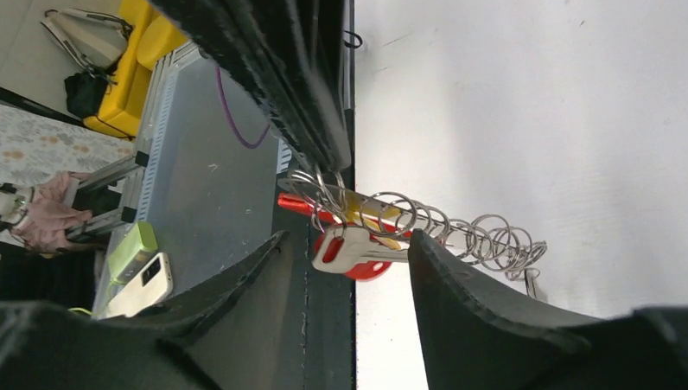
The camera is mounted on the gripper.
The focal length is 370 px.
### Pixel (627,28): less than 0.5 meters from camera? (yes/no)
Yes

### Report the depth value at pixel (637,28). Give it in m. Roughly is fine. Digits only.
0.34

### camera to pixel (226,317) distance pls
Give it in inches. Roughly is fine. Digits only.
3

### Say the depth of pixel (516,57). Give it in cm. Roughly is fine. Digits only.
40

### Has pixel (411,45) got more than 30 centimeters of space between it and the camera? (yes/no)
Yes

